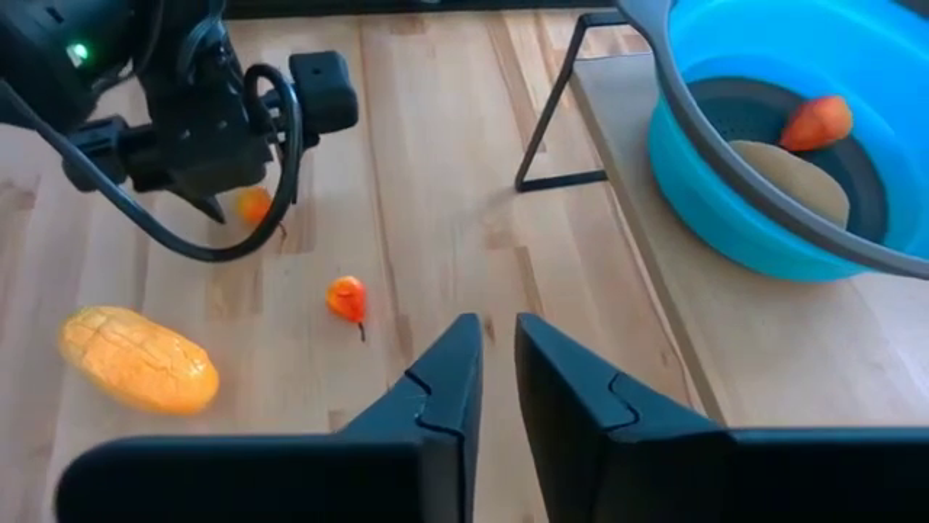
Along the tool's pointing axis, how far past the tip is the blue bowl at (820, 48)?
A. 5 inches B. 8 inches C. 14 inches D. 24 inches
B
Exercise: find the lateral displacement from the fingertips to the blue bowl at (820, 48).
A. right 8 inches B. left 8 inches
A
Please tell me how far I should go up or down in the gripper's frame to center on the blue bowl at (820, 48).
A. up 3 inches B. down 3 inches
A
